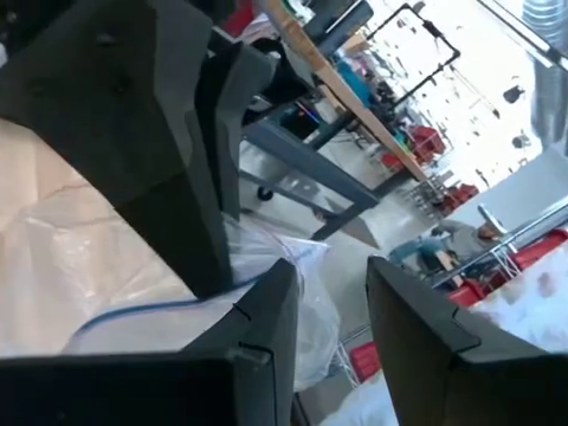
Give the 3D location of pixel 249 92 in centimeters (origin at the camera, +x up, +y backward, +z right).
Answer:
(4.1, -13.2, -1.2)

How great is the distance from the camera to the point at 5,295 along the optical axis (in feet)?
1.081

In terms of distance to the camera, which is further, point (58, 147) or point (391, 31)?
point (391, 31)

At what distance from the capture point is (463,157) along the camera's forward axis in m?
4.281

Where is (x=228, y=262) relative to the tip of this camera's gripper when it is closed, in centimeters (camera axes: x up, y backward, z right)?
(0.4, 0.0, -3.0)

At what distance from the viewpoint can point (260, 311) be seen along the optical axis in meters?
0.072

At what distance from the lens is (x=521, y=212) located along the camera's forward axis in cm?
370.6

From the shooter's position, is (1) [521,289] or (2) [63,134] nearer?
(2) [63,134]

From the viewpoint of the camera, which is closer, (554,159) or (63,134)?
(63,134)

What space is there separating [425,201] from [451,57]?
1.625m

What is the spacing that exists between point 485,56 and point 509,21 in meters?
0.457

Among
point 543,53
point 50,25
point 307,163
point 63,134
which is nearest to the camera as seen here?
point 50,25

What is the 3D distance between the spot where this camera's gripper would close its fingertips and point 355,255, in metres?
3.619

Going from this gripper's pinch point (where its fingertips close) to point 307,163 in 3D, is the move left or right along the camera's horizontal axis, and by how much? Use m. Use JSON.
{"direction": "right", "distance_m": 0.083}

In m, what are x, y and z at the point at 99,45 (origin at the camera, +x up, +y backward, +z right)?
(0.040, -0.093, -0.044)

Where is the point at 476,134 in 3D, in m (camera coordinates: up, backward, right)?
(0.882, -4.194, 2.157)

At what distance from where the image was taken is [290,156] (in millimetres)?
1528

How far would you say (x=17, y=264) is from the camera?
0.353m

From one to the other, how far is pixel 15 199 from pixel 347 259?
3.121 m

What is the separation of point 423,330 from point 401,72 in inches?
176.70

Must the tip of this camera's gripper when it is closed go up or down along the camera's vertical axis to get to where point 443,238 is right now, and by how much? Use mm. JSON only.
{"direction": "down", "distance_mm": 236}

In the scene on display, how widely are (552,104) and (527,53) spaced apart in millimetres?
549

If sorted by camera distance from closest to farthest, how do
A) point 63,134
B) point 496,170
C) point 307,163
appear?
point 63,134 → point 307,163 → point 496,170

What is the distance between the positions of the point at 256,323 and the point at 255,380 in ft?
0.072

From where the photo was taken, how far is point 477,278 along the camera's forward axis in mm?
1373

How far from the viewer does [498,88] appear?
402.7 centimetres

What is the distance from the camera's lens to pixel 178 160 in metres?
0.099
